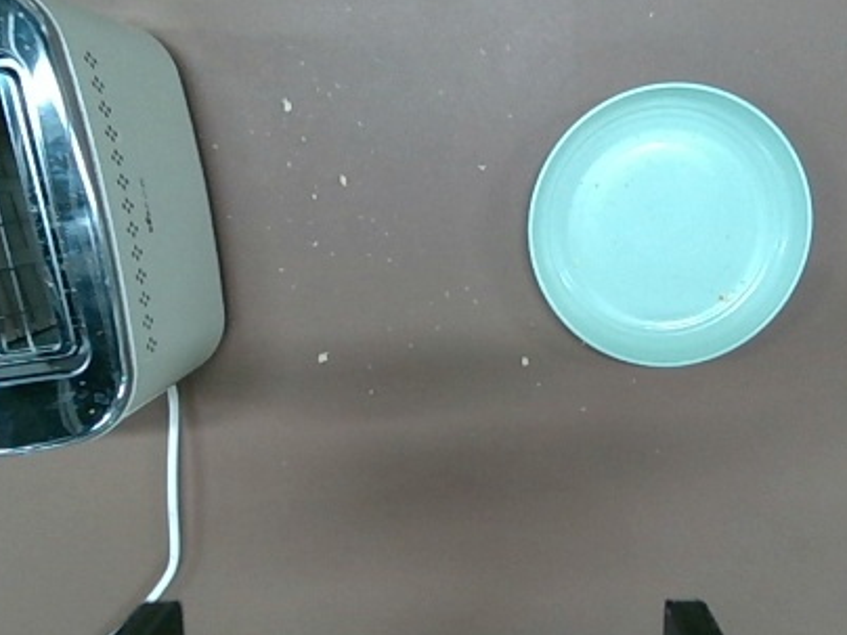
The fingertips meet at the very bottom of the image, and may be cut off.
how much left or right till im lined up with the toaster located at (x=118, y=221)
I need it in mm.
left by 182
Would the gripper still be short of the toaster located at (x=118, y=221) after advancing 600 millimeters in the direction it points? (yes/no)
no
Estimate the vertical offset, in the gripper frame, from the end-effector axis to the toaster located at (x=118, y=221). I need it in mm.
up by 86
